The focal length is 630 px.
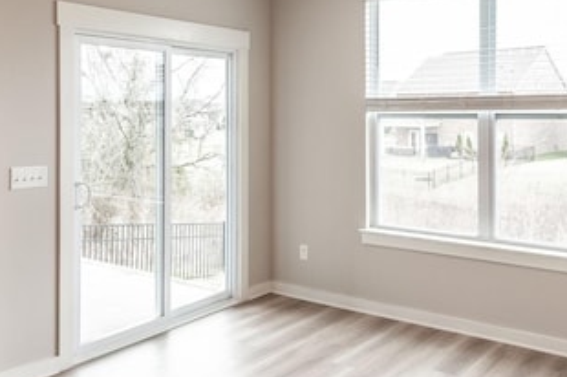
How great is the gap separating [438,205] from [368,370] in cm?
127

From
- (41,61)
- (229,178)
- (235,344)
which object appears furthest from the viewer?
(229,178)

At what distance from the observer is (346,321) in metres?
4.57

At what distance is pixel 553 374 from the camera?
11.8 ft

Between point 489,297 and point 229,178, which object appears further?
point 229,178

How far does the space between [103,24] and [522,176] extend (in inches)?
109

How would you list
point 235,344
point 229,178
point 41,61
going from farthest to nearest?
point 229,178
point 235,344
point 41,61

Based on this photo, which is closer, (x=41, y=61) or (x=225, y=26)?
(x=41, y=61)

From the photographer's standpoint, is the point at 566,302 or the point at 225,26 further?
the point at 225,26

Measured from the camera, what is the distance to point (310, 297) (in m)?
5.08

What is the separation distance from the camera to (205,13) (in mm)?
4445

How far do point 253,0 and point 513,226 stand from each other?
257cm

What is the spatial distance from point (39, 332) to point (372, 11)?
2995 mm

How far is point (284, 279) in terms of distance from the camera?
525cm

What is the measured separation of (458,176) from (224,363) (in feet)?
6.34

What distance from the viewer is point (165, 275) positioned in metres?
4.40

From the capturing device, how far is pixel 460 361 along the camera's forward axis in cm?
381

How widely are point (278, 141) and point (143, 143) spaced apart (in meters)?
1.30

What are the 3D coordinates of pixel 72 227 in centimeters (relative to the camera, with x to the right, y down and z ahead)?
(-121, 21, 373)

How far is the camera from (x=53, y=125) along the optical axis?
11.7 ft

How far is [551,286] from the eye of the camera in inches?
152

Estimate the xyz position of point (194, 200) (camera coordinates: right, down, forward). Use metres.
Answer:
(-0.64, 0.07, 4.64)

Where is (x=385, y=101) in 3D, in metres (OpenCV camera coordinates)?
(0.74, -0.63, 4.48)
